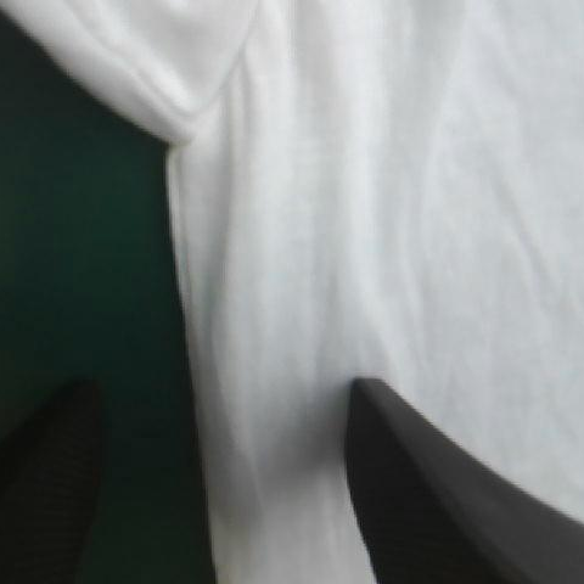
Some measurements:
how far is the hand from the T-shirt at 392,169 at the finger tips 2 inches
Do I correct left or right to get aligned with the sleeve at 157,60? left
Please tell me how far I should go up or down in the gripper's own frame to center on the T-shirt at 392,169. up 2 inches
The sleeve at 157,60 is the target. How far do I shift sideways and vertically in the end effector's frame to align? left 1 inch, up 3 inches
